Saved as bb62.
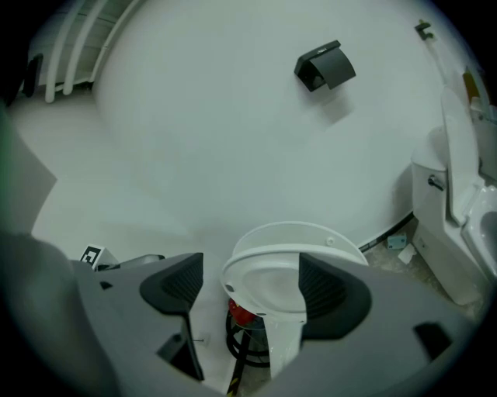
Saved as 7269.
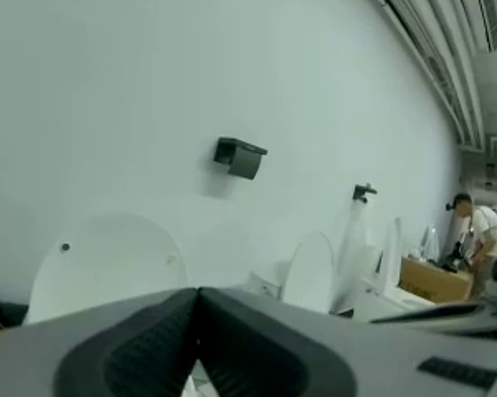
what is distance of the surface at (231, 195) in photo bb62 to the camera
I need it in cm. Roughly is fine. It's about 57 cm away.
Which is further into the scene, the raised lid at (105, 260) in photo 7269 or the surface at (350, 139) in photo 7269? Looks like the surface at (350, 139) in photo 7269.
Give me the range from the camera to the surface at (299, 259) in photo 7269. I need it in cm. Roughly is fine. Roughly 99 cm.
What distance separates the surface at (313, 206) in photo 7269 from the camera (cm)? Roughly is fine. About 142 cm from the camera.
